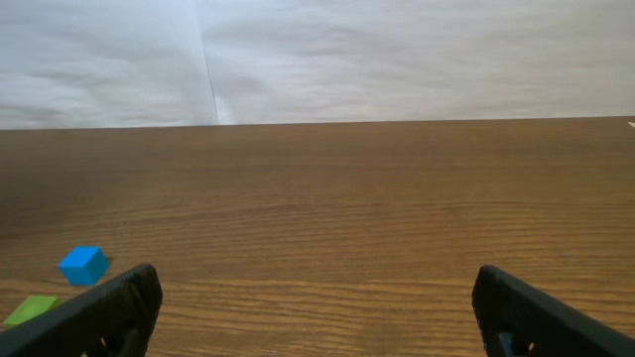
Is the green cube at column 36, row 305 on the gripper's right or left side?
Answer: It's left for the green cube at column 36, row 305.
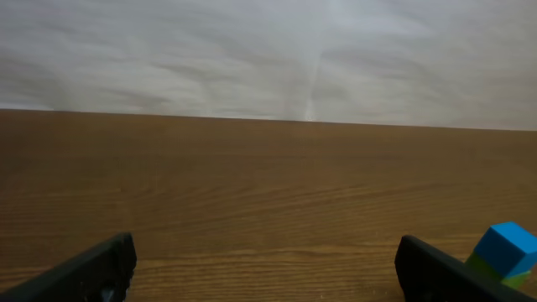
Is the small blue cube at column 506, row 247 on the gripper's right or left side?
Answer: It's right for the small blue cube at column 506, row 247.
